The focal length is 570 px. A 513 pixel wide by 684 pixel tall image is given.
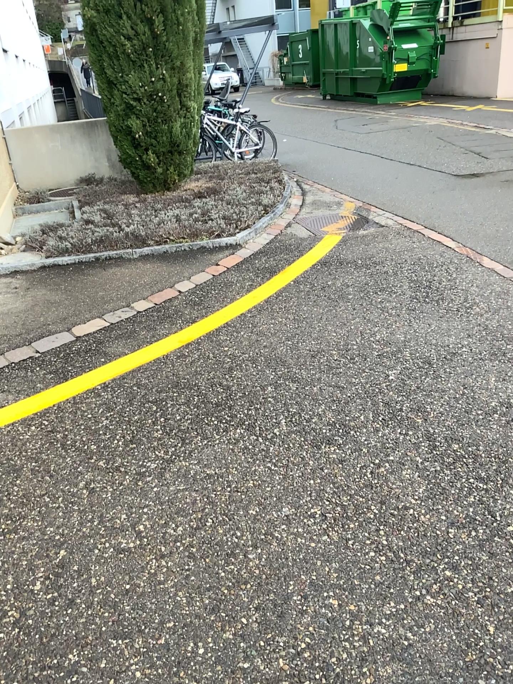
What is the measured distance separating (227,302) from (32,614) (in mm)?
2471

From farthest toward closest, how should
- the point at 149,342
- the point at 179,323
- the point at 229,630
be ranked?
the point at 179,323, the point at 149,342, the point at 229,630

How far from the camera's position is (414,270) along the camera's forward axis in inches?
170

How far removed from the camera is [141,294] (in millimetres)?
4082

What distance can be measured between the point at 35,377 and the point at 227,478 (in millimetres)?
1393

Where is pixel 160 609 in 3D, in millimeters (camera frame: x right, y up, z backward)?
(-288, -834, -1723)

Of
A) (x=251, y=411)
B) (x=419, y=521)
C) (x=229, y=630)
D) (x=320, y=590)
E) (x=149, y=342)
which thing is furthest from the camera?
(x=149, y=342)

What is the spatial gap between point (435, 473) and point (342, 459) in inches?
14.4

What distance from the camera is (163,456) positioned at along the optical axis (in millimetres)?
2406

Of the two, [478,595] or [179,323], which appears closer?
[478,595]

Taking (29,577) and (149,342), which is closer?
(29,577)

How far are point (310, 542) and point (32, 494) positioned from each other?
3.58 ft

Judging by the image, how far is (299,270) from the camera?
4.35 m

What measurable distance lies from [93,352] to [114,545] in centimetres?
154

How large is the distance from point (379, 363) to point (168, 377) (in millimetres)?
1136

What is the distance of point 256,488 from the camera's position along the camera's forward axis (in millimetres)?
2195

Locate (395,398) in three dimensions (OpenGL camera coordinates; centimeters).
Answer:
(67, -31, -273)

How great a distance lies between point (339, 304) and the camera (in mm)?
3779

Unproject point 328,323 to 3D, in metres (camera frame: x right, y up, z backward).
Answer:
(0.46, 0.07, -3.53)

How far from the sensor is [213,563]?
1871 mm

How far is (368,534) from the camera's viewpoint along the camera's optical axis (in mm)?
1953

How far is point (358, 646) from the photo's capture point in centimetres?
159
